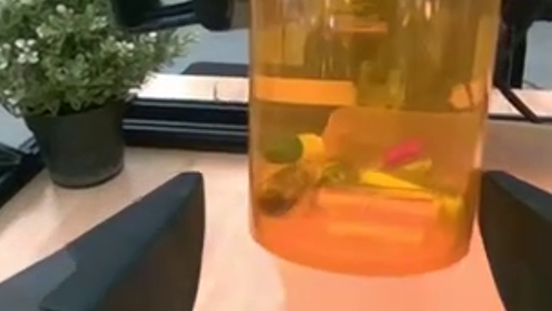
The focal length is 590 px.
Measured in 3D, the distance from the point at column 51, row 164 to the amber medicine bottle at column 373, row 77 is 47.3 cm.
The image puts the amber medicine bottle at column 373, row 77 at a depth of 8.2 cm.
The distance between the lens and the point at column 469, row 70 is 8.4 cm.
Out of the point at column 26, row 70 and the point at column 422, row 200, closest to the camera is the point at column 422, row 200.
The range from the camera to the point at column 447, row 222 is 9.0 cm.
